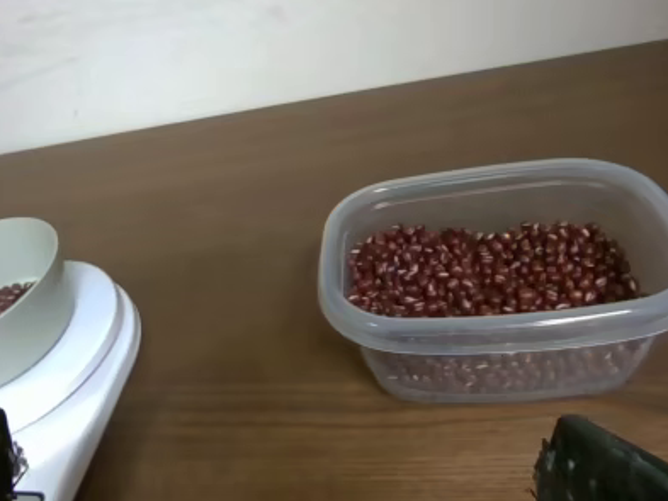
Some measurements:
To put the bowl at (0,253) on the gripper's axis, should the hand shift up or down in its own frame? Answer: down
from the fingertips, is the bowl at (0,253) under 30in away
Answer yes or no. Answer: yes
